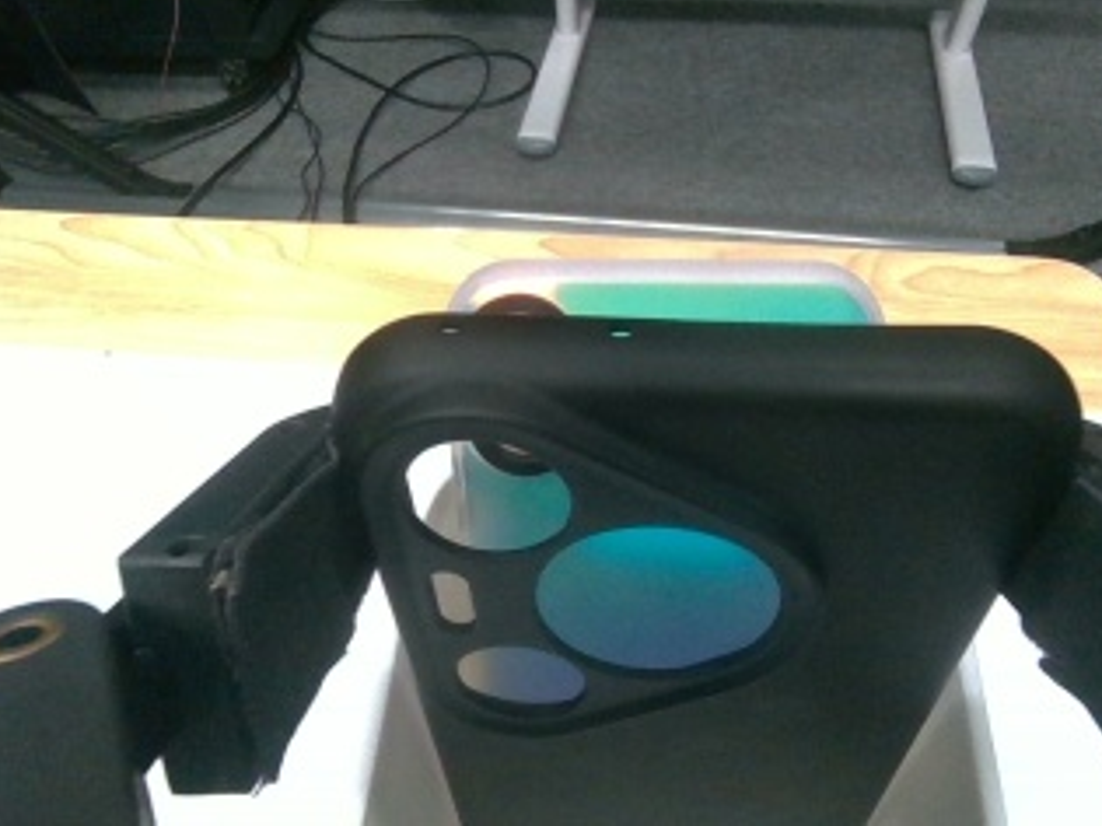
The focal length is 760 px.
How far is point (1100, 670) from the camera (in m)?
0.075
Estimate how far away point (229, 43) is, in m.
1.342
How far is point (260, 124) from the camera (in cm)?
142.4
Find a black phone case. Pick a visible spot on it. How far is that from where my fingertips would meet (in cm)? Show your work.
Where the fingertips would meet: at (660, 448), depth ≈ 11.2 cm
Black phone case: at (862, 449), depth ≈ 7.5 cm
Ahead = object depth - fingertip depth = 7.5 - 11.2 = -3.7 cm
Right of the fingertips ≈ 1.7 cm
Down from the fingertips ≈ -0.2 cm
Total distance = sqrt(ahead^2 + right^2 + down^2) = sqrt((-3.7)^2 + 1.7^2 + (-0.2)^2) = 4.1 cm
